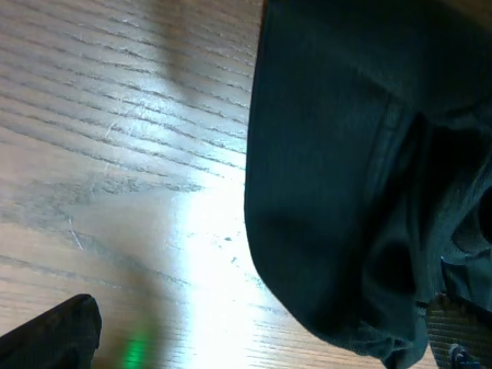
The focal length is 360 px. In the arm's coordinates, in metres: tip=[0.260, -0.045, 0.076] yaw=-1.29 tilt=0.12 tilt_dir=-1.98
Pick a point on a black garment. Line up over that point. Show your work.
Black garment: at (430, 152)
Going straight down, the gripper lands at: (245, 163)
Error right in the picture ~ 0.079 m
Error up in the picture ~ 0.011 m
Picture right, in the arm's axes = (cos(yaw), sin(yaw)) = (cos(-1.29), sin(-1.29)) = (0.277, -0.961)
Picture up, in the arm's axes = (-sin(yaw), cos(yaw)) = (0.961, 0.277)
Move = error right * picture right + error up * picture up = 0.079 * (0.277, -0.961) + 0.011 * (0.961, 0.277) = (0.032, -0.073) m
Goal = tip + move = (0.260, -0.045) + (0.032, -0.073) = (0.292, -0.118) m
Distance to move = sqrt(0.032**2 + (-0.073)**2) = 0.080 m
Lined up before moving (within 0.02 m)? 0.080 >= 0.02, so no
